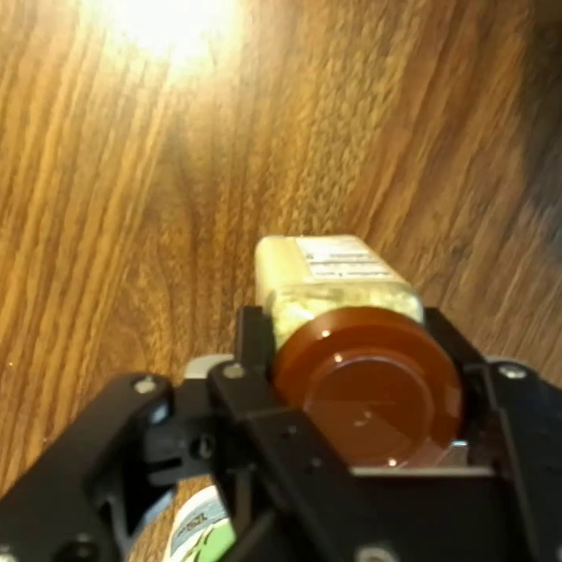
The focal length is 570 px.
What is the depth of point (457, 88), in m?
0.212
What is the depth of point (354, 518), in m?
0.075
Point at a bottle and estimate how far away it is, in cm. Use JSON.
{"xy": [364, 369], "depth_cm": 12.7}
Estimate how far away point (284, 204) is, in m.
0.223
